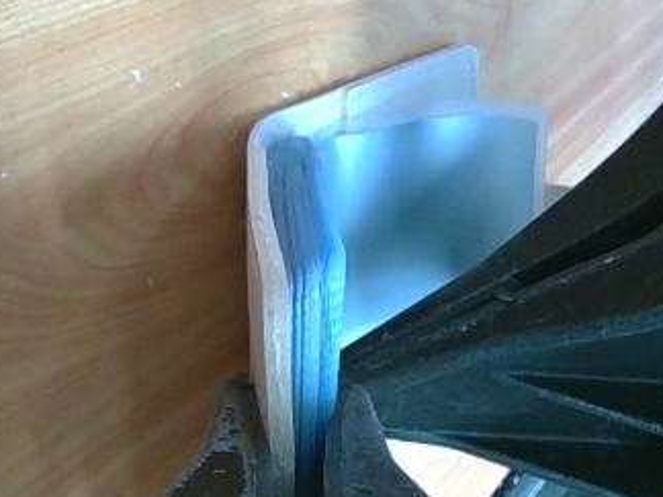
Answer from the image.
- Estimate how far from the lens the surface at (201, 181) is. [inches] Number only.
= 6.3
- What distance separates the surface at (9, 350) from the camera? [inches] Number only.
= 5.2
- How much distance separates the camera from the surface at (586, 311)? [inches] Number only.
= 6.0
